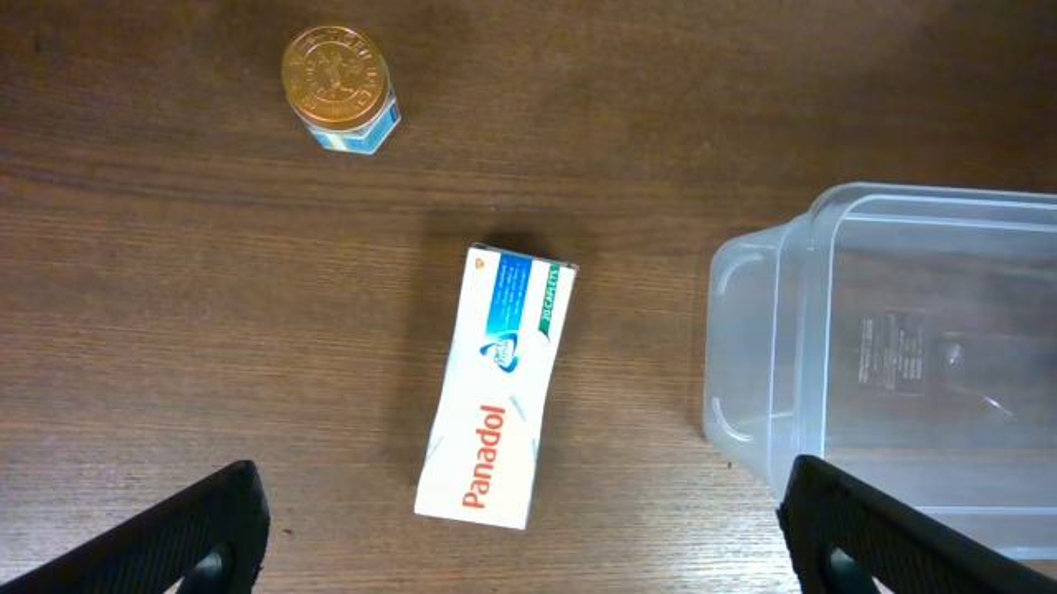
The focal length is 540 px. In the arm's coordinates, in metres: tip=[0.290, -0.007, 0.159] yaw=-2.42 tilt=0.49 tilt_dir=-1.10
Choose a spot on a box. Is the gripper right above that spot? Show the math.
Box: pixel (501, 385)
Spot straight below the gripper: (486, 381)
Gap right in the picture ≈ 0.006 m
Gap up in the picture ≈ -0.001 m
Picture right, in the arm's axes = (cos(yaw), sin(yaw)) = (cos(-2.42), sin(-2.42)) = (-0.751, -0.661)
Picture up, in the arm's axes = (-sin(yaw), cos(yaw)) = (0.661, -0.751)
Move = gap right × picture right + gap up × picture up = 0.006 × (-0.751, -0.661) + (-0.001) × (0.661, -0.751) = (-0.005, -0.003) m
Target = tip + move = (0.290, -0.007) + (-0.005, -0.003) = (0.285, -0.010) m
Length of the move = √((-0.005)² + (-0.003)²) = 0.006 m
Lined up (within 0.02 m)? 0.006 < 0.02, so yes
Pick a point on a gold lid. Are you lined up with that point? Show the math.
Gold lid: pixel (339, 86)
Spot straight below the gripper: (486, 381)
Gap right in the picture ≈ -0.060 m
Gap up in the picture ≈ 0.118 m
Picture right, in the arm's axes = (cos(yaw), sin(yaw)) = (cos(-2.42), sin(-2.42)) = (-0.751, -0.661)
Picture up, in the arm's axes = (-sin(yaw), cos(yaw)) = (0.661, -0.751)
Move = gap right × picture right + gap up × picture up = -0.060 × (-0.751, -0.661) + 0.118 × (0.661, -0.751) = (0.123, -0.049) m
Target = tip + move = (0.290, -0.007) + (0.123, -0.049) = (0.413, -0.056) m
Length of the move = √(0.123² + (-0.049)²) = 0.132 m
Lined up (within 0.02 m)? 0.132 ≥ 0.02, so no
